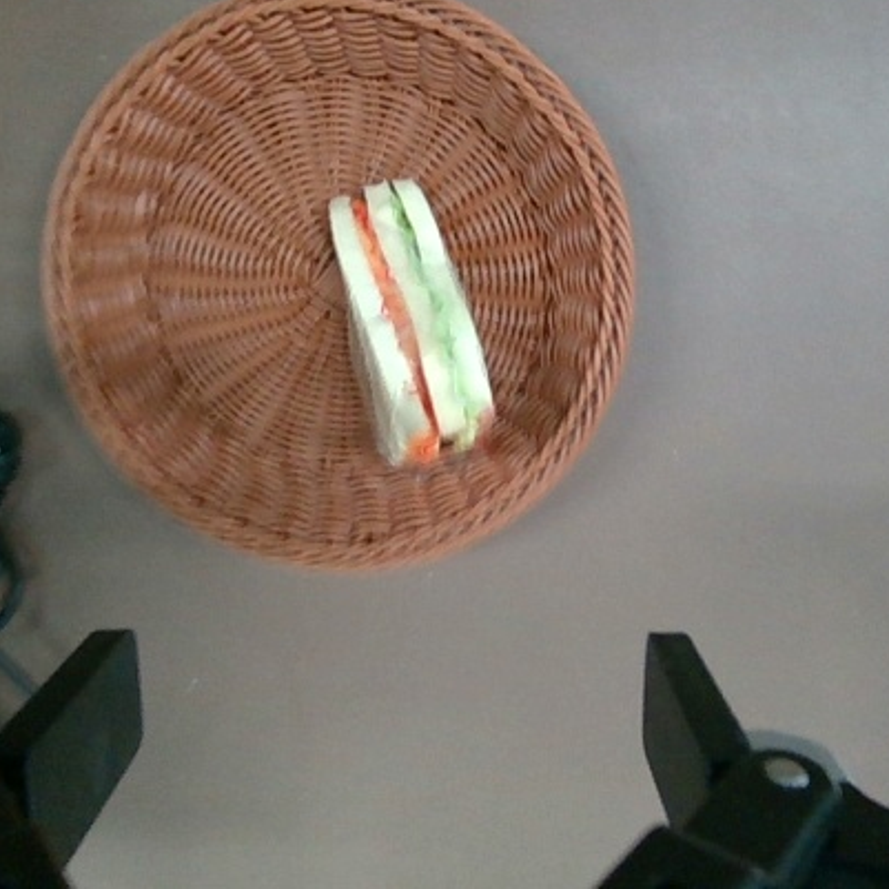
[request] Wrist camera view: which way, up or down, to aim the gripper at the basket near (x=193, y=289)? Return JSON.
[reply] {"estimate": "up"}
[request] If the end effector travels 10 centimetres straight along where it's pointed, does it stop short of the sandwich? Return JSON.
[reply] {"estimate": true}
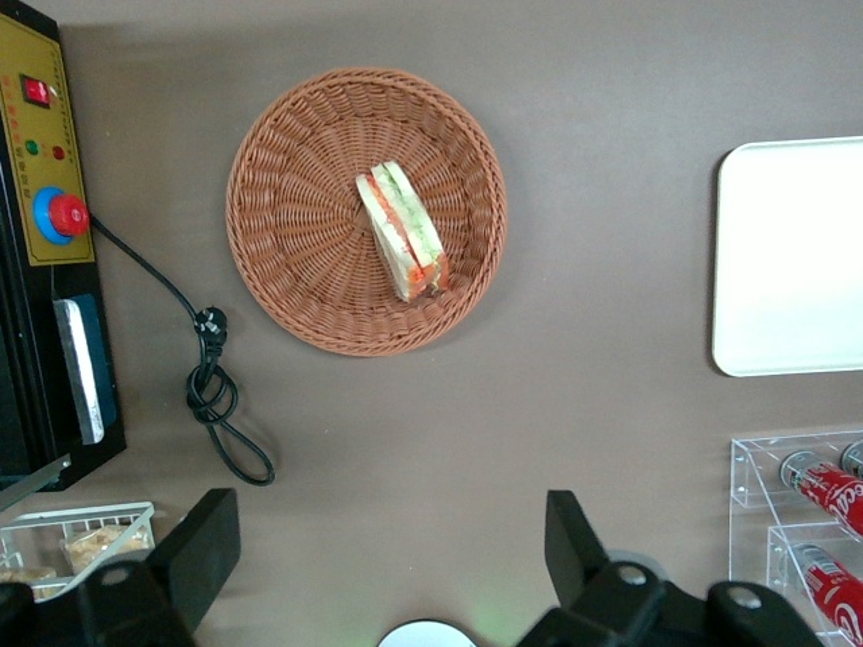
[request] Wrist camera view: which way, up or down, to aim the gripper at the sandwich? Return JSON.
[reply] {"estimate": "up"}
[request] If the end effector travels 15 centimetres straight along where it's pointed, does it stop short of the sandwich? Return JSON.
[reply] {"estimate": true}
